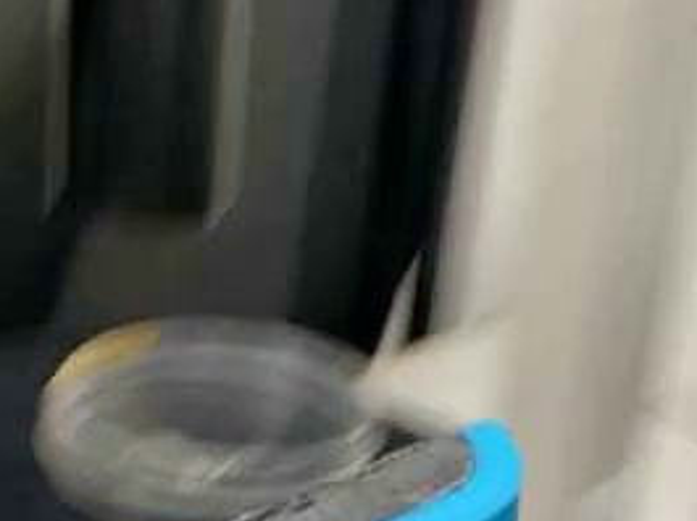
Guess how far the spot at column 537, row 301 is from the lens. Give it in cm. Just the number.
25.7

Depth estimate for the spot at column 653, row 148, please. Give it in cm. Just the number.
25.8

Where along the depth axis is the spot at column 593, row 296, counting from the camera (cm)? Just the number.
25.1

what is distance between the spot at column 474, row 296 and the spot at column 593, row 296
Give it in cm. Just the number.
105.5

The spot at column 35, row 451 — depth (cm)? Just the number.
39.1

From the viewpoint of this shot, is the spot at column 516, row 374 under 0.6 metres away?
yes

